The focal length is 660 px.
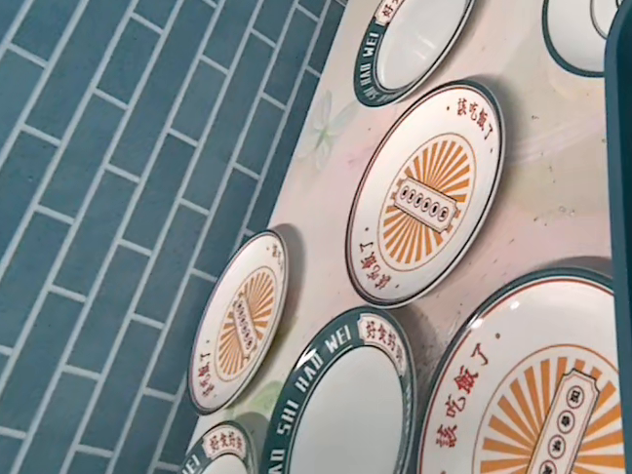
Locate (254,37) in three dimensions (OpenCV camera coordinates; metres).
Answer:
(-0.070, -0.235, 0.847)

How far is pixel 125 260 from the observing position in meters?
0.768

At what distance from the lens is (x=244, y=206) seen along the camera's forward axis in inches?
32.77

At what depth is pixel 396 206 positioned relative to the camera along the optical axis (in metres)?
0.563

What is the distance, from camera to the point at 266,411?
0.627 m

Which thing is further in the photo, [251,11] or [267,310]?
[251,11]

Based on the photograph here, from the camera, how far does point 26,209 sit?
72.4 centimetres

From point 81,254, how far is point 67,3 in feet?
0.810

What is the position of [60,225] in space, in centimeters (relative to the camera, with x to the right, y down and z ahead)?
(-24.6, -1.3, 73.7)

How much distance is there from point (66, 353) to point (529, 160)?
1.678 ft

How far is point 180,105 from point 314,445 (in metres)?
0.420

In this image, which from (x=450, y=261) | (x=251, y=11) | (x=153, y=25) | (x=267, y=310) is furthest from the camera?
(x=251, y=11)

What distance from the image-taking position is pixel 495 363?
40.1cm

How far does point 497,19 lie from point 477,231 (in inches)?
7.74

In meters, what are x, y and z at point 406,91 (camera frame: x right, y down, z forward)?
(0.088, -0.127, 0.607)

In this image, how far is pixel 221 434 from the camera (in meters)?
0.647

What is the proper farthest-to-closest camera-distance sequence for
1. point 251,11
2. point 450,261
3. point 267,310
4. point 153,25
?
point 251,11
point 153,25
point 267,310
point 450,261

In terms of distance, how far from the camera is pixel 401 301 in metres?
0.500

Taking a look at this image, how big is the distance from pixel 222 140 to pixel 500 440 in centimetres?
54.0

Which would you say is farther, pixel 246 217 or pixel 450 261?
pixel 246 217

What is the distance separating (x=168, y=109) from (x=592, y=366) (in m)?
0.585

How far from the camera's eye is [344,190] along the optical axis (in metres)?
0.658
